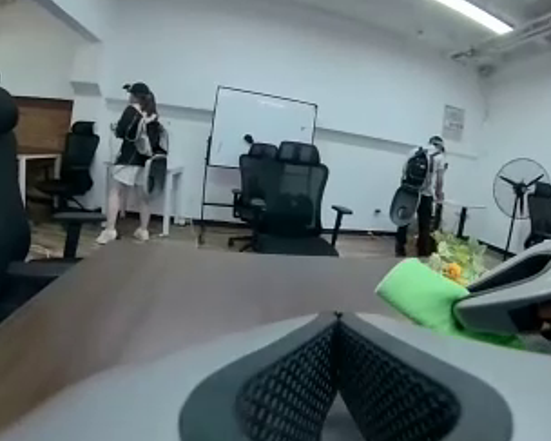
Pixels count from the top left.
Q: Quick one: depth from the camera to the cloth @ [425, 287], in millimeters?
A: About 213 mm
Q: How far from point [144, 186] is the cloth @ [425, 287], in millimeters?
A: About 2911 mm
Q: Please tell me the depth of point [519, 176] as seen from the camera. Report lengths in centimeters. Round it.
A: About 249 cm
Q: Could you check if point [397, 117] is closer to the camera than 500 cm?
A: Yes
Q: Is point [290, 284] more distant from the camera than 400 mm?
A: Yes
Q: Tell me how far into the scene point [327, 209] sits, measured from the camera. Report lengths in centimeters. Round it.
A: About 360 cm
